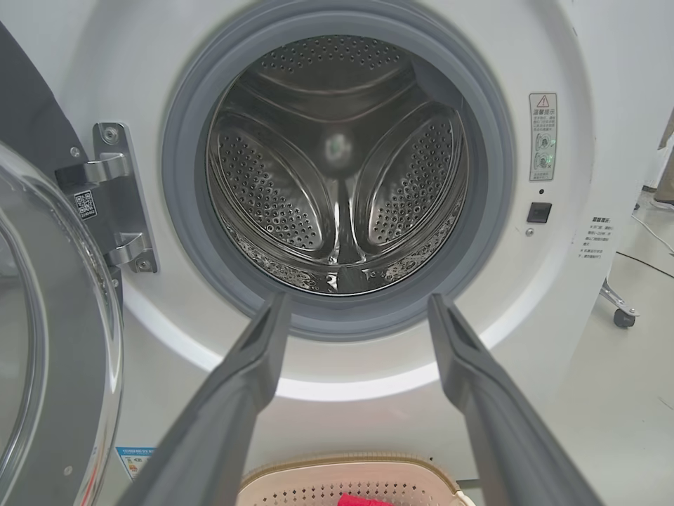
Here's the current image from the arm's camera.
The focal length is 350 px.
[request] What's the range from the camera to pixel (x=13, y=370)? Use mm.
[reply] ~194 mm.
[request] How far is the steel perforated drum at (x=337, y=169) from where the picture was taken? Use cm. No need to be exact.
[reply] ~56 cm.
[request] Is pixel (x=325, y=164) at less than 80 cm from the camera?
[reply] Yes.
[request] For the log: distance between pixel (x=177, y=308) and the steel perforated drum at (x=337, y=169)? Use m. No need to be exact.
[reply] ~0.33 m.
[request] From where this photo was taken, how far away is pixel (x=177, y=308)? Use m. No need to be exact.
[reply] ~0.33 m.
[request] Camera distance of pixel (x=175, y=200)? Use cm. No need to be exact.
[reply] ~29 cm.
